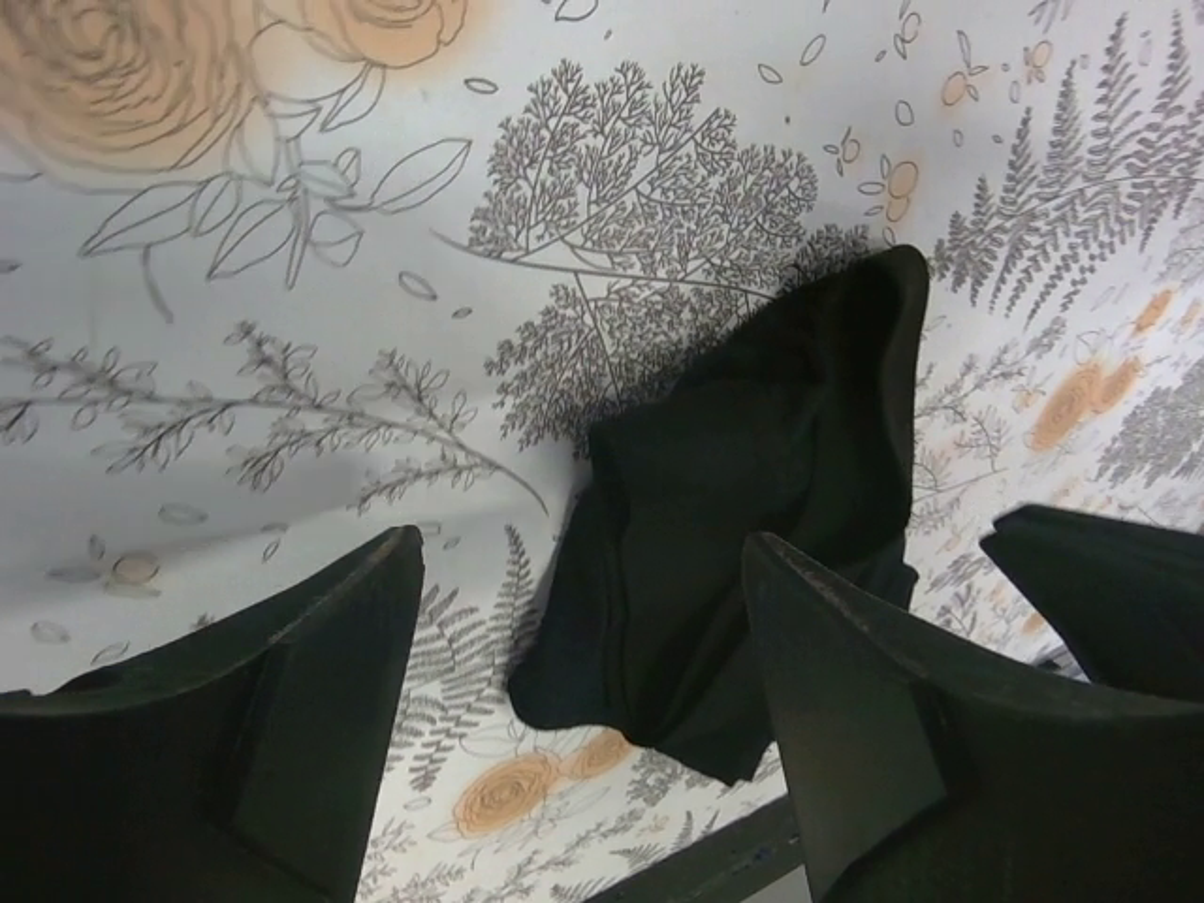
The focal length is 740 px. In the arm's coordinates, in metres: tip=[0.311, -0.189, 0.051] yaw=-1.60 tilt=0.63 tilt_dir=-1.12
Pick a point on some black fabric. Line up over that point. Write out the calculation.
Black fabric: pixel (779, 433)
Spot straight below the gripper: (500, 462)
Gap right in the image ≈ 0.056 m
Gap up in the image ≈ 0.007 m
Image right, in the arm's axes = (cos(yaw), sin(yaw)) = (cos(-1.60), sin(-1.60)) = (-0.029, -1.000)
Image up, in the arm's axes = (-sin(yaw), cos(yaw)) = (1.000, -0.029)
Move = gap right · image right + gap up · image up = 0.056 · (-0.029, -1.000) + 0.007 · (1.000, -0.029) = (0.005, -0.056) m
Target = tip + move = (0.311, -0.189) + (0.005, -0.056) = (0.316, -0.245) m
Length of the move = √(0.005² + (-0.056)²) = 0.056 m
Lined up before moving (within 0.02 m)? 0.056 ≥ 0.02, so no
